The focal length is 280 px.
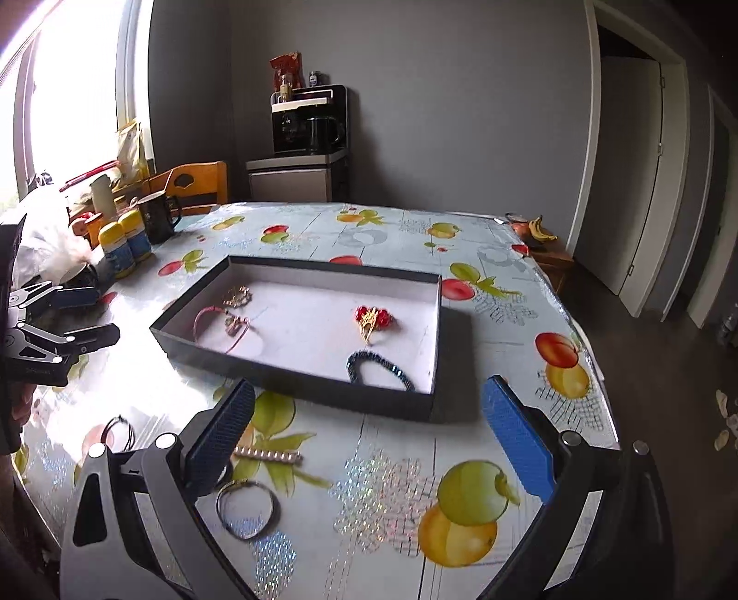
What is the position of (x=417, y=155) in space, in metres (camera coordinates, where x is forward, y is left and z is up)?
(1.266, -0.262, 0.736)

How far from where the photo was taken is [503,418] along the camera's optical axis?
8.6 centimetres

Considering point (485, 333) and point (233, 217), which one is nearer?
point (485, 333)

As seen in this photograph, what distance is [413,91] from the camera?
1077 millimetres

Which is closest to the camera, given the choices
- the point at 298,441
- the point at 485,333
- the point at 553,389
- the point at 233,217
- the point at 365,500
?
the point at 365,500

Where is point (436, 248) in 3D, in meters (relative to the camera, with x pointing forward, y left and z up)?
(0.472, -0.122, 0.093)

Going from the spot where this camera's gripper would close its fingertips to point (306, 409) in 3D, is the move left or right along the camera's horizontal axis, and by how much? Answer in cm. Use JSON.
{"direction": "left", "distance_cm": 5.1}

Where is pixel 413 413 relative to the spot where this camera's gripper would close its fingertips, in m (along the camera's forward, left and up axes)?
(0.078, -0.036, -0.049)

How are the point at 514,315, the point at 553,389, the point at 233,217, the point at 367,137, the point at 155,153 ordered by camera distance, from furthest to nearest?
1. the point at 367,137
2. the point at 155,153
3. the point at 233,217
4. the point at 514,315
5. the point at 553,389

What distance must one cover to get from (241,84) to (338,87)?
2.001ft

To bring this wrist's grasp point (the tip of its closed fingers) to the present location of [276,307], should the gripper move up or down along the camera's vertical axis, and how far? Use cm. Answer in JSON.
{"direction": "up", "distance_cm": 3.1}

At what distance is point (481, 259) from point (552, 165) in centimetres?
121.4

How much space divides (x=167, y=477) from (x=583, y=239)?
227.6 cm

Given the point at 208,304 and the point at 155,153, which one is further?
the point at 155,153

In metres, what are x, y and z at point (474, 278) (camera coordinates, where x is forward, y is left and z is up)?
(0.393, -0.160, 0.036)

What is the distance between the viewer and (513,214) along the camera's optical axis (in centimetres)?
127.7

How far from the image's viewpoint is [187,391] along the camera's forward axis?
0.233 meters

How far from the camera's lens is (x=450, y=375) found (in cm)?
25.3

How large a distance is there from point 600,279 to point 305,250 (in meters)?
2.335

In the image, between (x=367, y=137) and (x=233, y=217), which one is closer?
(x=233, y=217)

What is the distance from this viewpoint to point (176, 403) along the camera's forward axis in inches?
8.64

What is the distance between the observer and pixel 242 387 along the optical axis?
98 millimetres

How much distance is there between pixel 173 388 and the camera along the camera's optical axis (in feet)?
0.765

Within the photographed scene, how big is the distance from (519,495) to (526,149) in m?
1.495

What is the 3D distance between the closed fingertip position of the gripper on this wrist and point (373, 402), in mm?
89

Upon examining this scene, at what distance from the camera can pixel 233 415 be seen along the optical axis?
8.8cm

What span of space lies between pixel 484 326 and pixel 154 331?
14.52 inches
